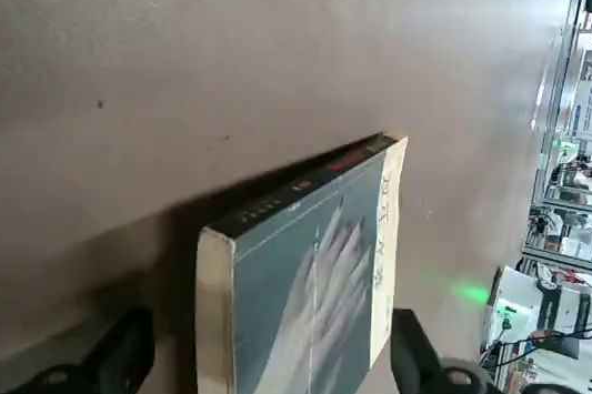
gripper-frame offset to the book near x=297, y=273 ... Right by 0.3in, up by 0.3in, forward by 0.9in
